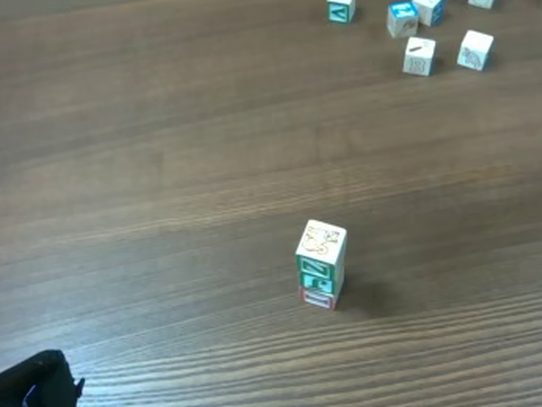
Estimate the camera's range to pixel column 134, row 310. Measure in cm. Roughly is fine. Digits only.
45
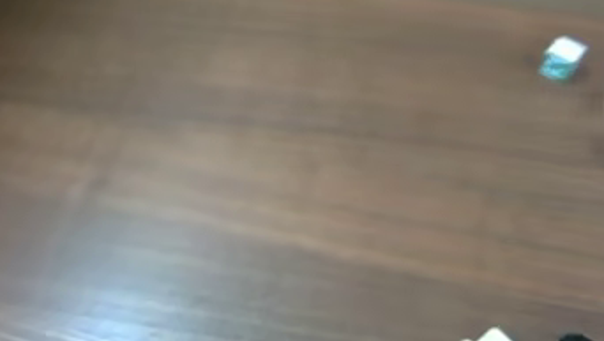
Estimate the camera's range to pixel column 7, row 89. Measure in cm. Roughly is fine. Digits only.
63
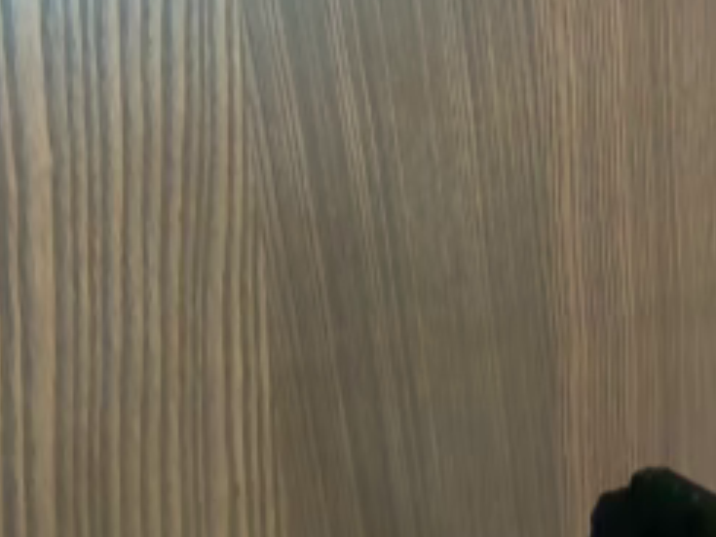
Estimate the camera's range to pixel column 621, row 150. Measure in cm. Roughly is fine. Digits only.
41
